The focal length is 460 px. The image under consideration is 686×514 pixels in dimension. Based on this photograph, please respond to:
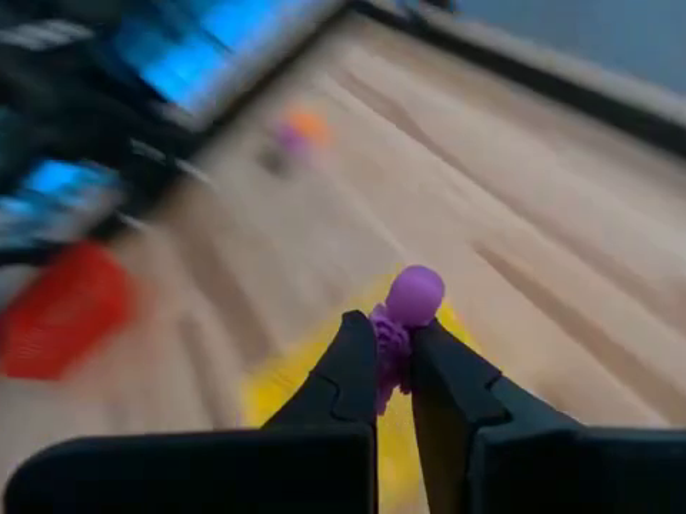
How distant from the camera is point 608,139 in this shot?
13.93 inches

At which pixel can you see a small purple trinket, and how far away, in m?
(403,317), 0.097 m

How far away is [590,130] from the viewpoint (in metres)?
0.367

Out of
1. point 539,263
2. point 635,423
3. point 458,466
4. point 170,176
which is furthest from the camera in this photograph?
point 170,176

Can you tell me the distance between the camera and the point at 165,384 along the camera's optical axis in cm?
46.4

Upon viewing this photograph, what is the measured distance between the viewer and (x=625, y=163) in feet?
1.102

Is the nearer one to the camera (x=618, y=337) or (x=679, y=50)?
(x=618, y=337)

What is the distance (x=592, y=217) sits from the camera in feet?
1.075

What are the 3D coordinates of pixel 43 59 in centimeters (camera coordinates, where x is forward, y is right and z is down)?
(38.9, -24.9, -16.5)

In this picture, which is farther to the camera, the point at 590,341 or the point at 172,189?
the point at 172,189

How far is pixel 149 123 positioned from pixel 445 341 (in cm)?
62.2

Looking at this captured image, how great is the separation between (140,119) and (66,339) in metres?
0.285

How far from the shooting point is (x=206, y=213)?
593mm

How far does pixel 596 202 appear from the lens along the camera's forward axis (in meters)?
0.332

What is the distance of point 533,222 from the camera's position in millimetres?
350

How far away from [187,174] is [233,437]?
66.4 centimetres

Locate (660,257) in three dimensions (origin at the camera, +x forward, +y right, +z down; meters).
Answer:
(0.289, 0.205, 0.001)

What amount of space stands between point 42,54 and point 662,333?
1.668 ft
